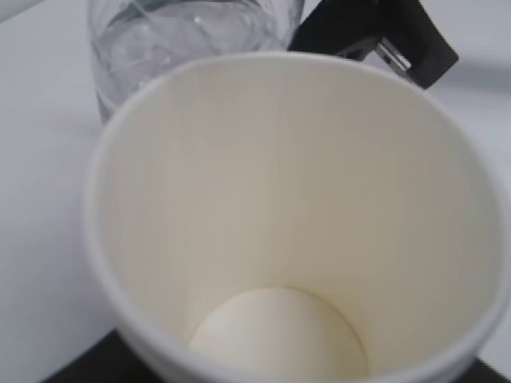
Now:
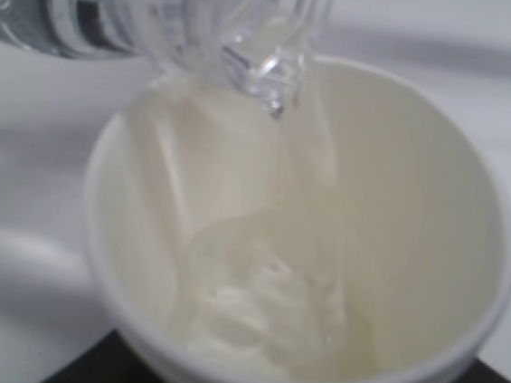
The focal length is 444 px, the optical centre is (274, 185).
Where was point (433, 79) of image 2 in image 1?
[467, 102]
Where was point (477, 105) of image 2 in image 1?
[510, 127]
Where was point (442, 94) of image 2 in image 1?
[476, 117]
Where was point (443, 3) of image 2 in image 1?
[475, 26]
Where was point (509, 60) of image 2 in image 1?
out of view
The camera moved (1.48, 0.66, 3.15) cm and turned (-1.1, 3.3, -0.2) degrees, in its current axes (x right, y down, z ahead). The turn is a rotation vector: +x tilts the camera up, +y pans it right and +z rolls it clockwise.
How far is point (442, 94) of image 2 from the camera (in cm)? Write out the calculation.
Match in image 1: (476, 117)
Lens distortion: small
Without the rotation = (476, 117) rotated by (1.1, -3.3, 0.2) degrees = (447, 111)
Parallax in y = 111 - 94 = 17 px
Pixels from centre = 111 - 185 = -74 px
Depth = (focal length * move down - pixels from centre * move ahead) / parallax = (444 * 0.66 - (-74) * 3.15) / 17 = (293.04 - (-233.1)) / 17 = 526.14 / 17 = 30.9 cm
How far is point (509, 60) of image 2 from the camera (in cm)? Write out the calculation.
Match in image 1: out of view, so can't triangulate
Estimated depth ~ 35.0 cm
